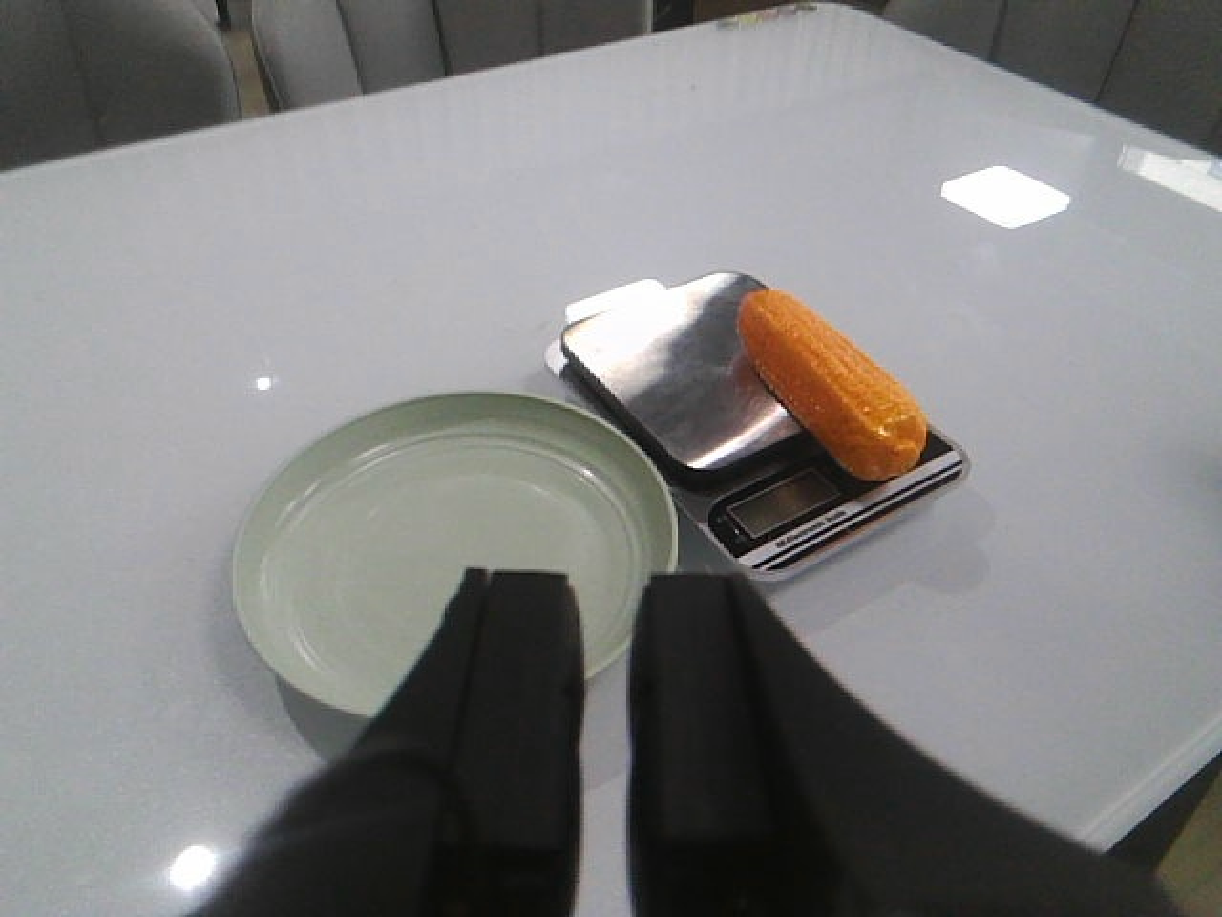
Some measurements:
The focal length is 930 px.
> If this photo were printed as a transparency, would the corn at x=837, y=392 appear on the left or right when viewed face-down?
left
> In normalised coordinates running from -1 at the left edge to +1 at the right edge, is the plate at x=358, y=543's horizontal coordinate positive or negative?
negative
